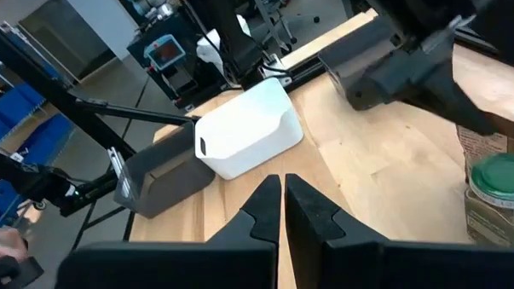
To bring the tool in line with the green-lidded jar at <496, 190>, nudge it right.
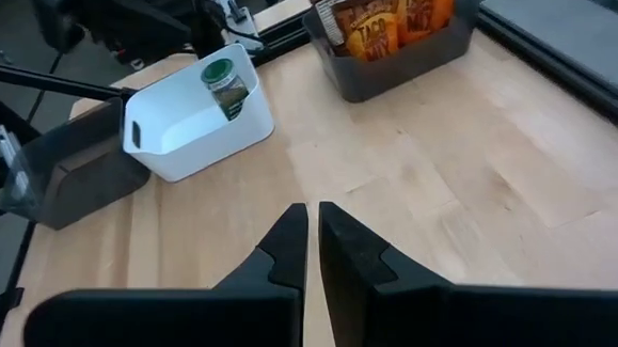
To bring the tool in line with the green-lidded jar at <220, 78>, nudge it left.
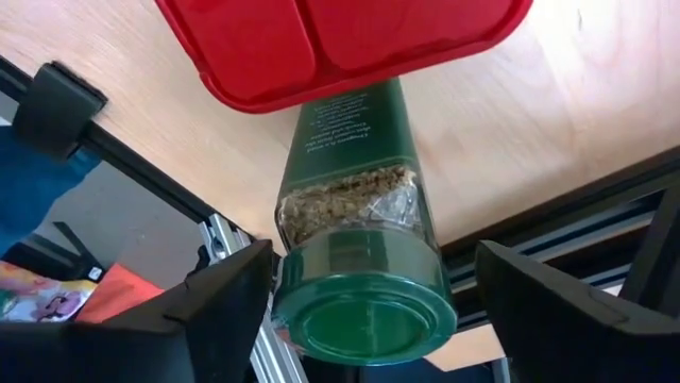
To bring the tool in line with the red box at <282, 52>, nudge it left.
